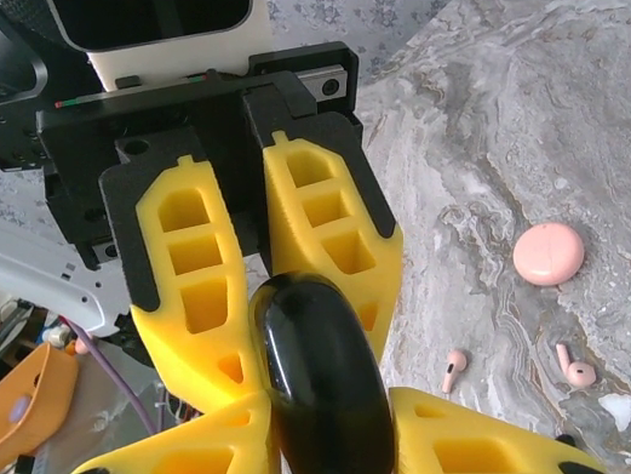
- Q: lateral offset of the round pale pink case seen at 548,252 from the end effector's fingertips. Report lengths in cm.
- right 16.0 centimeters
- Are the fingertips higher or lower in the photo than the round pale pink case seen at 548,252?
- lower
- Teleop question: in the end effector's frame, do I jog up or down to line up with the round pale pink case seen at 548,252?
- down
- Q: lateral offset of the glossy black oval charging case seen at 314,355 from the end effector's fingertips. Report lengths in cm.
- left 0.3 centimeters
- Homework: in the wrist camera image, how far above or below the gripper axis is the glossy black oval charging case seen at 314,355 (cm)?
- up 1.9 centimeters
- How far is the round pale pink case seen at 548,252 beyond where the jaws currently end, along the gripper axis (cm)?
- ~23.4 centimeters
